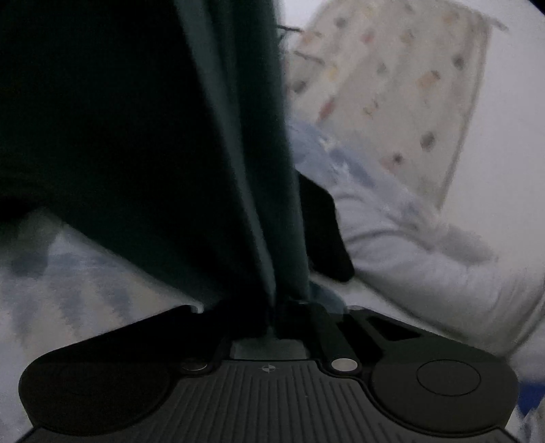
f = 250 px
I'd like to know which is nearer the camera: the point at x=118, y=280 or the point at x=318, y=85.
Of the point at x=318, y=85 and the point at x=118, y=280, the one nearer the lens is the point at x=118, y=280.
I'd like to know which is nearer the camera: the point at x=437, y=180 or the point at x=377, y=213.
Of the point at x=377, y=213 and the point at x=437, y=180, the one nearer the lens is the point at x=377, y=213.
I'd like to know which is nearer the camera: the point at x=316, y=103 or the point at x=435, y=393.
Of the point at x=435, y=393 and the point at x=316, y=103, the one nearer the lens is the point at x=435, y=393.
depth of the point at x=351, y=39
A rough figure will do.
The point at x=351, y=39 appears at a camera distance of 105 cm.
